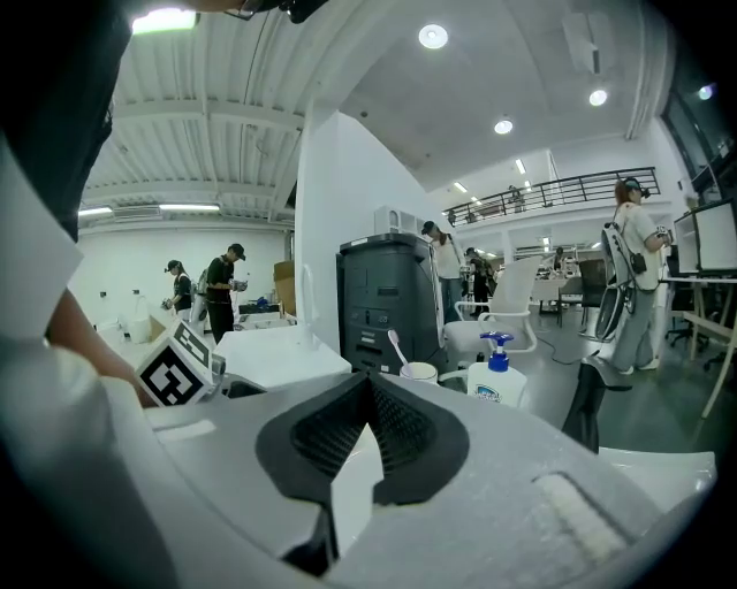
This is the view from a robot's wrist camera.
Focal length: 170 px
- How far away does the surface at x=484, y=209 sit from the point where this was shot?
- 487.9 cm
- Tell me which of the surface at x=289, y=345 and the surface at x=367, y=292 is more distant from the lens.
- the surface at x=367, y=292
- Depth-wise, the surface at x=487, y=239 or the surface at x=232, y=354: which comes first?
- the surface at x=232, y=354
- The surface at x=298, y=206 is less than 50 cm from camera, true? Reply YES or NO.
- NO
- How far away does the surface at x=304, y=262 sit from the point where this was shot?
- 102.6 cm
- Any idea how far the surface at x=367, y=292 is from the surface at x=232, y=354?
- 75.2 cm
